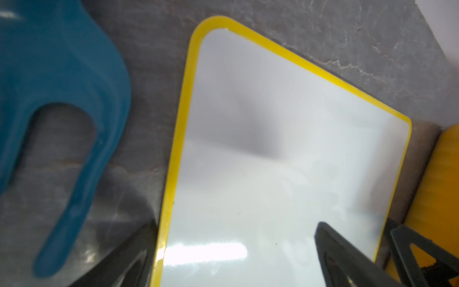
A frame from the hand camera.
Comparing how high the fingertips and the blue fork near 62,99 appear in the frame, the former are lower.
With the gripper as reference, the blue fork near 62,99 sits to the left.
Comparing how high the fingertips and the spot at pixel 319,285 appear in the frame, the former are higher.
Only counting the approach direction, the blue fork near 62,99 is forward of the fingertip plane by 0.6 cm.
